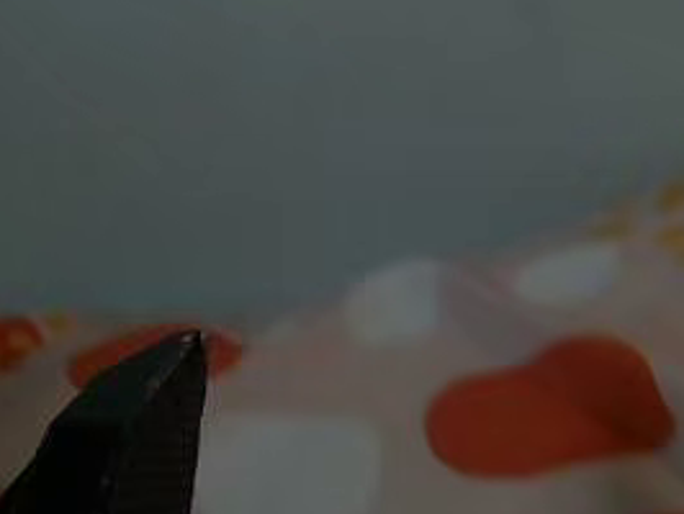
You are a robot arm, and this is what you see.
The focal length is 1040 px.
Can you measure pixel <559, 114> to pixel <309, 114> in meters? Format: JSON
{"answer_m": 0.098}
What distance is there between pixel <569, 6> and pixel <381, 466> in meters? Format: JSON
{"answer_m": 0.184}
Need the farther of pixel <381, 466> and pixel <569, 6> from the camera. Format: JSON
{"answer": "pixel <569, 6>"}
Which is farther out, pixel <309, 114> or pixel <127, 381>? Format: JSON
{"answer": "pixel <309, 114>"}
